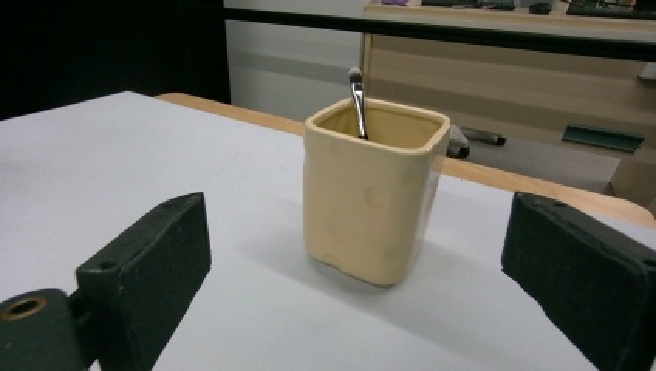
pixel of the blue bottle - not in the image
the cup distance from lens - 19.8cm
the spot at pixel (109, 50) distance from lens - 119.6cm
true distance the spot at pixel (141, 209) to the brush @ (356, 99) - 22.1cm
